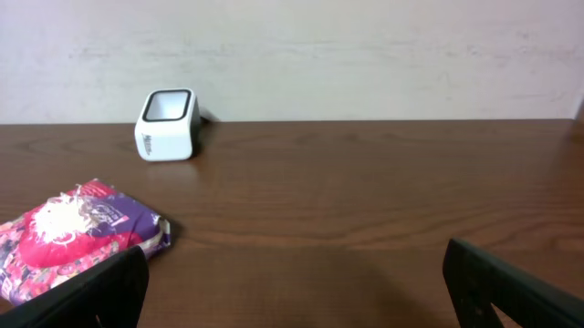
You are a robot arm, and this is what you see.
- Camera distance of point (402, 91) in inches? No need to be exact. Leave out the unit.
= 22
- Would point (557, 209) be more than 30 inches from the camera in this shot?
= No
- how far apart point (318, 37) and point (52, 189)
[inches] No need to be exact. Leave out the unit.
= 19
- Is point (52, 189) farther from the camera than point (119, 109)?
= No
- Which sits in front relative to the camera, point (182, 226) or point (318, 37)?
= point (182, 226)
